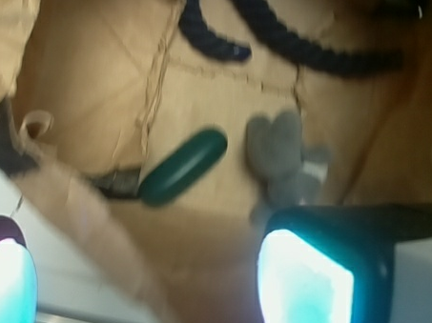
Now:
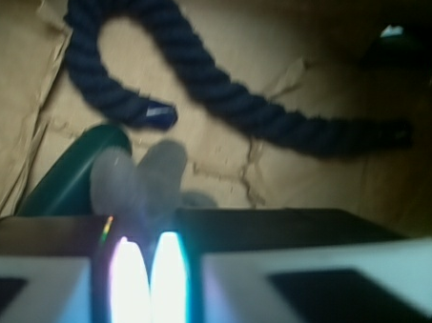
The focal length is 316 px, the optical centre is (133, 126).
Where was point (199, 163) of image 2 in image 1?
[265, 82]
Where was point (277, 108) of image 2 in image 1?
[317, 47]
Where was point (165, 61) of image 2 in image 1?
[240, 16]
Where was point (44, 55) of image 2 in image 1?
[165, 15]
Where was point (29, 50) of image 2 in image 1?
[154, 12]
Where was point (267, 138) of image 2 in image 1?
[309, 65]
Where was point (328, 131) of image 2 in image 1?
[349, 58]
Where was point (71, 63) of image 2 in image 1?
[184, 19]
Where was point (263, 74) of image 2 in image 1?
[306, 23]
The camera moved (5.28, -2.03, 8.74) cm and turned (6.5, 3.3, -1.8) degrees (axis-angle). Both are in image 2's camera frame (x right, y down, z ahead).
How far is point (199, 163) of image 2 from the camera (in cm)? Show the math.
Match in image 1: (265, 82)
Lens distortion: small
Corrected for the turn = (265, 82) rotated by (-6.5, -3.3, 1.8) degrees = (244, 122)
Parallax in x = 244 - 199 = 45 px
Pixels from centre = 244 - 133 = 111 px
Depth = (focal length * move right - pixels from centre * move ahead) / parallax = (316 * 5.28 - 111 * 8.74) / 45 = (1668.48 - 970.14) / 45 = 698.34 / 45 = 15.5 cm
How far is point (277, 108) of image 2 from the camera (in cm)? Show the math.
Match in image 1: (317, 47)
Lens distortion: too large to triangulate
Estimated depth ~ 13.6 cm
